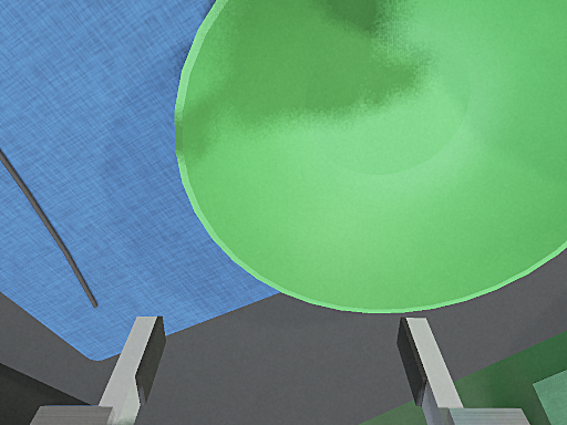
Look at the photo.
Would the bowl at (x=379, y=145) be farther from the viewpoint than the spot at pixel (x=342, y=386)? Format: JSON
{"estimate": false}

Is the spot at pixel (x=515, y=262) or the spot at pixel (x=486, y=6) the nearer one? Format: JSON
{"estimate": "spot at pixel (x=486, y=6)"}

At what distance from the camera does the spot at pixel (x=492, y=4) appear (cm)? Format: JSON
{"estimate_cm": 19.0}

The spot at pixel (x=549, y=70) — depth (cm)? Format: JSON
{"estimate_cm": 19.7}

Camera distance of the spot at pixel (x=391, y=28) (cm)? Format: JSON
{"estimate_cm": 20.5}

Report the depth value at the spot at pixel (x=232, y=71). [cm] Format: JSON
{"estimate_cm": 19.1}

